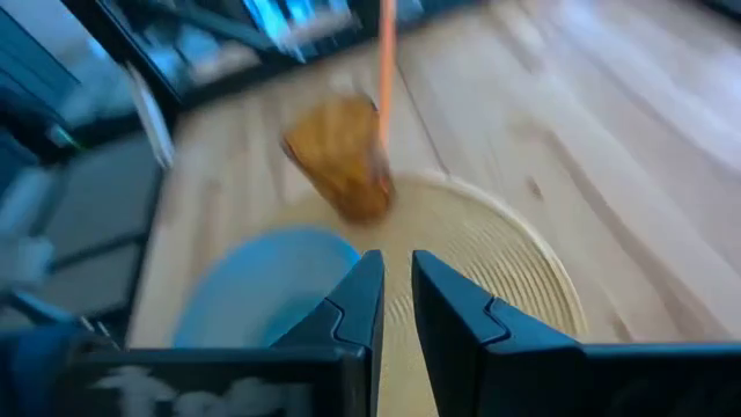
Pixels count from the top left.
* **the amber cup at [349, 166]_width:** 73 mm
